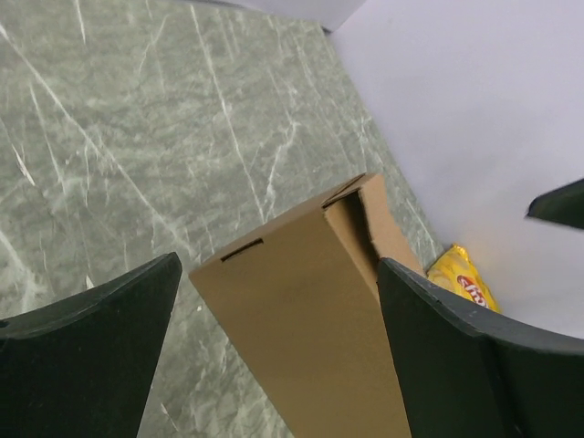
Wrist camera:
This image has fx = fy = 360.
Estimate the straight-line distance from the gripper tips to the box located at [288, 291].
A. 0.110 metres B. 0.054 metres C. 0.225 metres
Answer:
A
